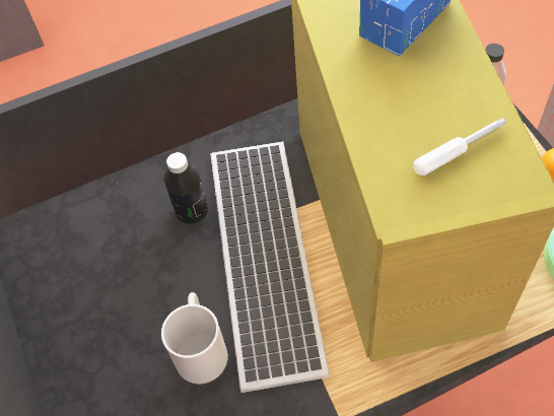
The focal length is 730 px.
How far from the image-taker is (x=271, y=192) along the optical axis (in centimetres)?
123.3

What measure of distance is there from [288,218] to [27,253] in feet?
1.420

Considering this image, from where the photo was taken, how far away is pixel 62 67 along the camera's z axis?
2679 mm

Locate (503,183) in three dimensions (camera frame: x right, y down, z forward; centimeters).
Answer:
(25.6, -2.8, 82.1)

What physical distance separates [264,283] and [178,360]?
197mm

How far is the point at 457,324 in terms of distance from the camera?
102.6 cm

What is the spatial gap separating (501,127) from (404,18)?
0.176 metres

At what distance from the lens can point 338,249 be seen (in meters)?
1.138

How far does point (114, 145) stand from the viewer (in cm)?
139.4

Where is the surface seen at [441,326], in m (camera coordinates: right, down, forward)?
(0.230, 0.165, 1.020)

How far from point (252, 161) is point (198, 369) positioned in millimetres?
393

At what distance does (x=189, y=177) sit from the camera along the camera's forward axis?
3.756 ft

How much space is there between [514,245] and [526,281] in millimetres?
120

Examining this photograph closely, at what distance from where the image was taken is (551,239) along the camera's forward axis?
1.128m

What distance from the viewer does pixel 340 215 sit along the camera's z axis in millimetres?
1038

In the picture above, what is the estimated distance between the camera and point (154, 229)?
1229mm

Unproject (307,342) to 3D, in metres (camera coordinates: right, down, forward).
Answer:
(0.046, 0.198, 1.084)

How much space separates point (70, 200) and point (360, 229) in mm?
597
